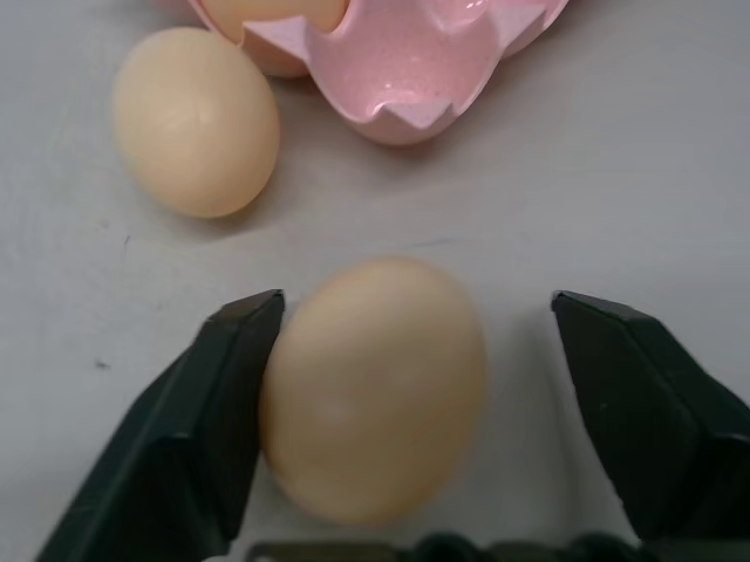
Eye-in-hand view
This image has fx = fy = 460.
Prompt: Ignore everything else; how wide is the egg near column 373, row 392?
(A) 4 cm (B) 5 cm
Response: (A)

